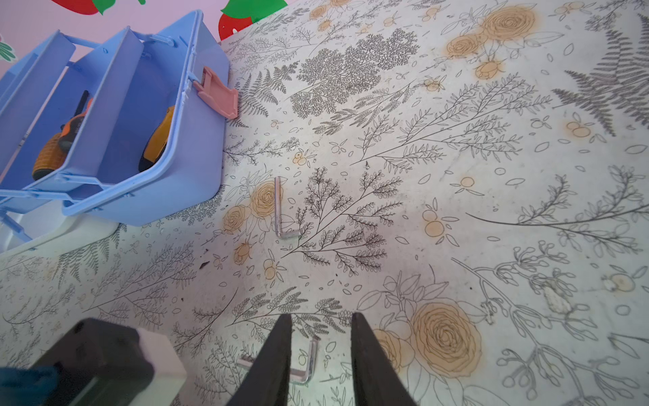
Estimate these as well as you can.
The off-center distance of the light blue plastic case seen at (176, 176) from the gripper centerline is 0.13 meters left.
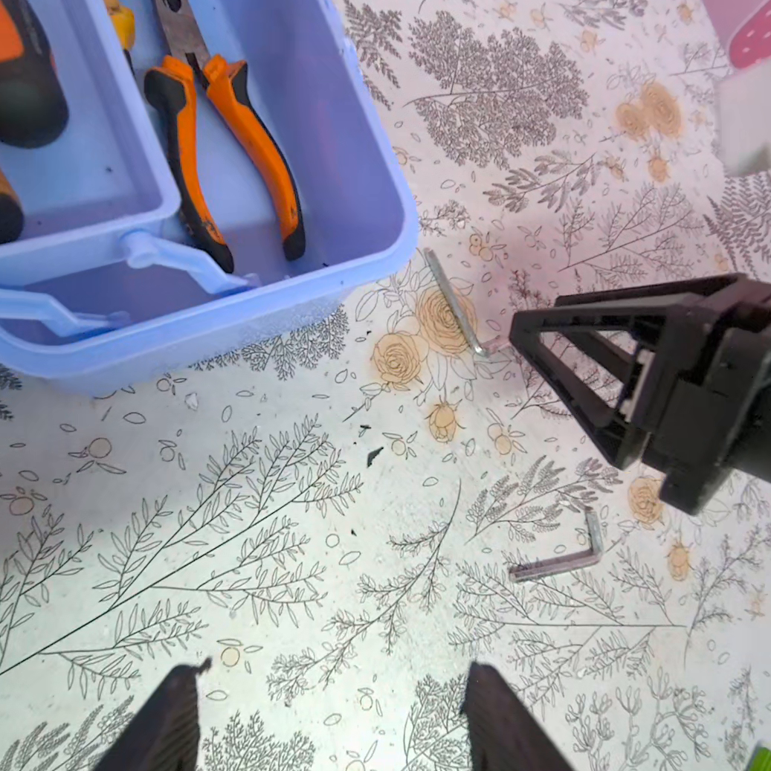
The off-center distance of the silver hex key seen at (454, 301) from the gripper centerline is 0.07 meters right.
